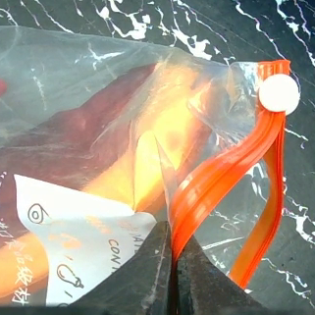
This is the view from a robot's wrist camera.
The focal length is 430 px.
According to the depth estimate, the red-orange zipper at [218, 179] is 0.138m from the camera.
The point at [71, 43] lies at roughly 0.332m from the camera.
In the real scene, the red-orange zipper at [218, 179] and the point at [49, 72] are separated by 0.222m, point to point.
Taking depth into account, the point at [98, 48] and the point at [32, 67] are 0.052m apart.
